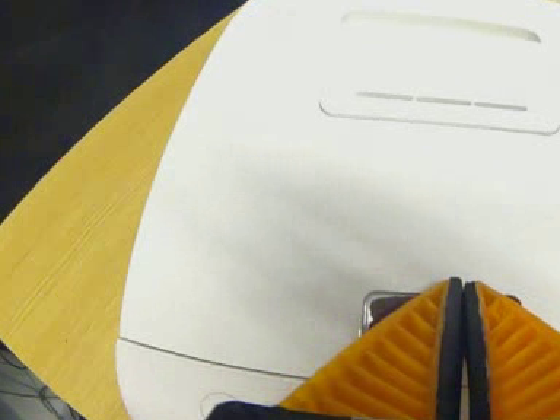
The spot at pixel (422, 305) is it farther from camera than the spot at pixel (538, 92)? Yes or no?
Answer:
no
What's nearer the camera in this picture, the spot at pixel (113, 222) or the spot at pixel (489, 92)? Reply in plain English.
Answer:
The spot at pixel (489, 92) is nearer the lens.
what is distance of the spot at pixel (502, 29) to the camera
Reply in plain English.
Answer:
Looks like 20.0 centimeters.
The spot at pixel (150, 115) and the spot at pixel (521, 155): which of them is farther from the lens? Reply in plain English.
Answer:
The spot at pixel (150, 115) is further away.
What's the 3D distance the spot at pixel (502, 29) to the spot at pixel (150, 115)? Reply in plain English.
Answer:
Roughly 31.9 centimeters in a straight line.
